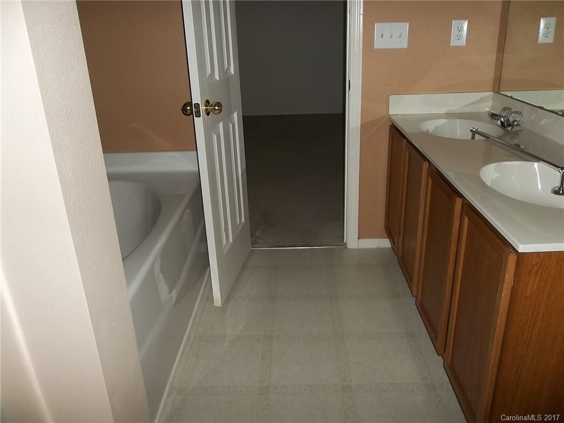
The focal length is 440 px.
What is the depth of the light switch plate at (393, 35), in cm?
216.9
